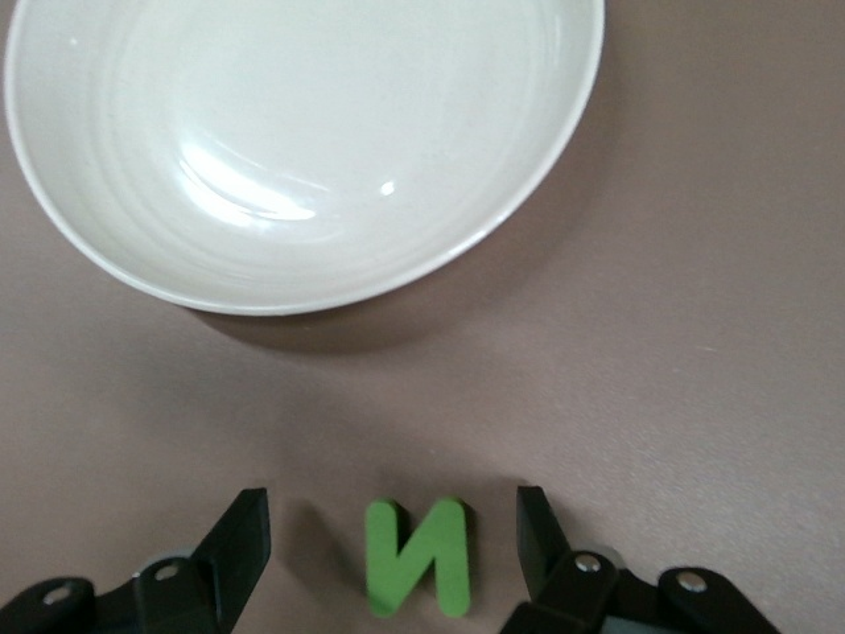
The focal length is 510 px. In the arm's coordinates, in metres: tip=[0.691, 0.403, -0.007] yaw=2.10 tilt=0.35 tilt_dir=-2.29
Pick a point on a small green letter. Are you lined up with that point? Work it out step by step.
Small green letter: at (398, 560)
Where the gripper would land: (392, 505)
Gap right in the picture ≈ 0.004 m
Gap up in the picture ≈ -0.014 m
Picture right, in the arm's axes = (cos(yaw), sin(yaw)) = (cos(2.10), sin(2.10)) = (-0.505, 0.863)
Picture up, in the arm's axes = (-sin(yaw), cos(yaw)) = (-0.863, -0.505)
Move = gap right × picture right + gap up × picture up = 0.004 × (-0.505, 0.863) + (-0.014) × (-0.863, -0.505) = (0.010, 0.011) m
Target = tip + move = (0.691, 0.403) + (0.010, 0.011) = (0.701, 0.414) m
Length of the move = √(0.010² + 0.011²) = 0.015 m
Lined up (within 0.02 m)? 0.015 < 0.02, so yes
